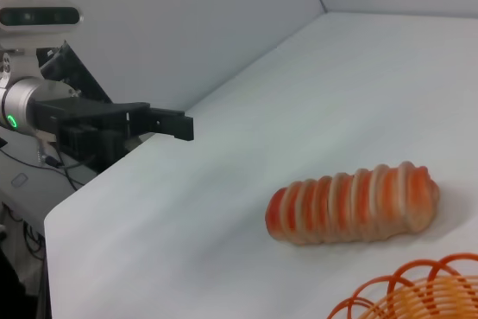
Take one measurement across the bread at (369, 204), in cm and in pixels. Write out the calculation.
Actual size ≈ 14.1 cm
Opposite edges: (266, 225), (439, 190)
Apparent size = sqrt((439 - 266)^2 + (225 - 190)^2) = 177 px
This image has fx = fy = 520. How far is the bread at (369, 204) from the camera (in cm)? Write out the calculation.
Depth = focal length * actual size / apparent size = 520 * 14.1 / 177 = 41.4 cm
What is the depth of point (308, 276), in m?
0.42
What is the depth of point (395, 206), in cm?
37.6
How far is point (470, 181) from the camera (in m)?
0.41
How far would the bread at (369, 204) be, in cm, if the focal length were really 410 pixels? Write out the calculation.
Depth = focal length * actual size / apparent size = 410 * 14.1 / 177 = 32.7 cm
